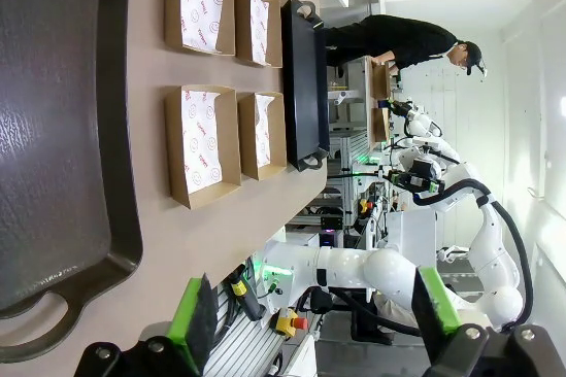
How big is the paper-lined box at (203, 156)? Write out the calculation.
Actual size ≈ 15.4 cm
Edge pixels: (200, 86), (206, 203)
Size in the image = √((206 - 200)² + (203 - 86)²) = 117 px
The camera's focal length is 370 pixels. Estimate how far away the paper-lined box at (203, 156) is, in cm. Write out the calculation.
Depth = focal length × actual size / size in the image = 370 × 15.4 / 117 = 48.7 cm
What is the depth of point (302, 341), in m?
1.19
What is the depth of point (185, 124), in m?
0.45
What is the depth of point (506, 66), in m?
4.16
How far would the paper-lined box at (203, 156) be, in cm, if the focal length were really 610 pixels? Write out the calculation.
Depth = focal length × actual size / size in the image = 610 × 15.4 / 117 = 80.3 cm
